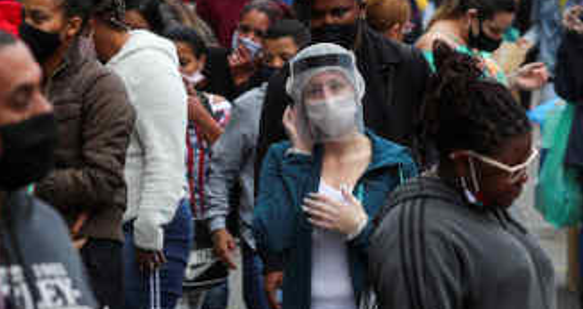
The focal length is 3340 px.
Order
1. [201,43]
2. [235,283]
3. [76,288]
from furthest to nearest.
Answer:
[235,283] → [201,43] → [76,288]

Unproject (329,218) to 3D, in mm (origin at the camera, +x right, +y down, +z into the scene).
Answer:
(118, 198, 10287)

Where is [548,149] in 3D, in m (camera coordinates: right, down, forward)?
(1.46, -0.03, 19.02)

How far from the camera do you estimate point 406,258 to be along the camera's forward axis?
26.8 ft

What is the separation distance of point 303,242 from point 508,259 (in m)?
2.27

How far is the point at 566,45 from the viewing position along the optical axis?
18263 mm

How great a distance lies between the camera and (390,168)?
1074 centimetres

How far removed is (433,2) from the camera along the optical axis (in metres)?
34.2

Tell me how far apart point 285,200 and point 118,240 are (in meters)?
0.61

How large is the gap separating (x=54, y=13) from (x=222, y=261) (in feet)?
13.6

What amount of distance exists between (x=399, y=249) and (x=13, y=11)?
442 centimetres

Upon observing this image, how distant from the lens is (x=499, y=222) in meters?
8.61

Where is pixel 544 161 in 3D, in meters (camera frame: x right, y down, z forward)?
(1.44, 0.04, 19.07)

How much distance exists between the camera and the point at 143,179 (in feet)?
38.7

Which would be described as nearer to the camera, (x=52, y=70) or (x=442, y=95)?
(x=442, y=95)

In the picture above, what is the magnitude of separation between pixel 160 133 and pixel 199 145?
3125mm

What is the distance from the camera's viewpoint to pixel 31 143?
246 inches

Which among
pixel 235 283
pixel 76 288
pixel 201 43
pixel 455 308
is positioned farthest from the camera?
pixel 235 283

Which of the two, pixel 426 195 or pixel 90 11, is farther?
pixel 90 11

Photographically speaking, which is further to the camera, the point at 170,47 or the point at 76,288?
the point at 170,47

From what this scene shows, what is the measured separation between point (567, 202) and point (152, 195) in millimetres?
7287

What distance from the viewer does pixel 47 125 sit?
20.7 ft

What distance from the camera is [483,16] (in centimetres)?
1724
